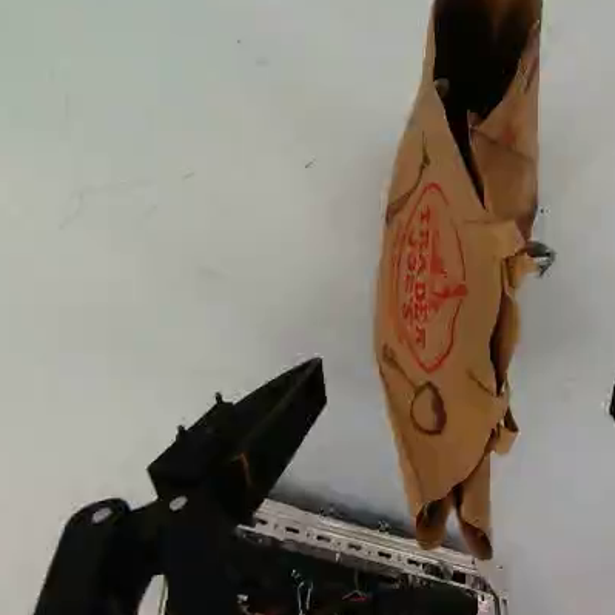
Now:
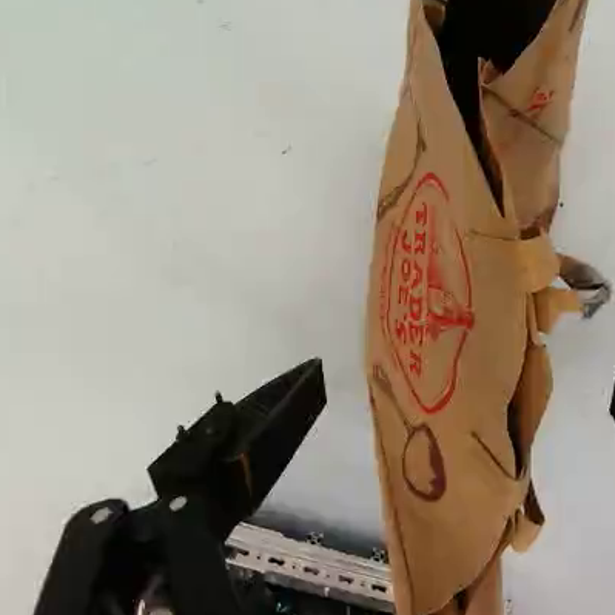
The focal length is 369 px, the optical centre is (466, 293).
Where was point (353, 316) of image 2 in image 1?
[364, 309]
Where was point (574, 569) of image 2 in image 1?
[561, 544]
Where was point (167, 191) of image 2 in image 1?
[205, 200]
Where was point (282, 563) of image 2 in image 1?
[297, 531]
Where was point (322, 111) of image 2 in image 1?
[341, 134]
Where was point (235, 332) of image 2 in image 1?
[259, 323]
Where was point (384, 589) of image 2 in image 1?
[389, 556]
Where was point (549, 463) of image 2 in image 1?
[537, 442]
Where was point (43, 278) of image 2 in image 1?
[89, 275]
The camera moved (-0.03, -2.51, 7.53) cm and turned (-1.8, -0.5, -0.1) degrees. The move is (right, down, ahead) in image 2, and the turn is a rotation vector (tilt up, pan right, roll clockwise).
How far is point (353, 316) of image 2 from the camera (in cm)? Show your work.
In image 1: (364, 309)
Lens distortion: small
With the camera's turn undone = (364, 309) rotated by (1.8, 0.5, 0.1) degrees = (368, 297)
Parallax in y = 297 - 316 = -19 px
Pixels from centre = 297 - 293 = 4 px
Depth = (focal length * move down - pixels from centre * move ahead) / parallax = (369 * (-2.51) - 4 * 7.53) / (-19) = (-926.19 - 30.12) / (-19) = -956.31 / (-19) = 50.3 cm
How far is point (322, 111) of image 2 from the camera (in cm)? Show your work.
In image 1: (341, 134)
Lens distortion: small
With the camera's turn undone = (341, 134) rotated by (1.8, 0.5, 0.1) degrees = (343, 120)
Parallax in x = 343 - 322 = 21 px
Pixels from centre = 343 - 466 = -123 px
Depth = (focal length * move right - pixels from centre * move ahead) / parallax = (369 * (-0.03) - (-123) * 7.53) / 21 = (-11.07 - (-926.19)) / 21 = 915.12 / 21 = 43.6 cm
